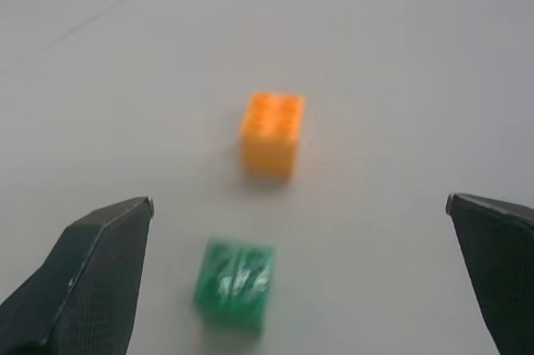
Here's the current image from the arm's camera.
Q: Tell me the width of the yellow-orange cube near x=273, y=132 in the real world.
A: 1.3 in
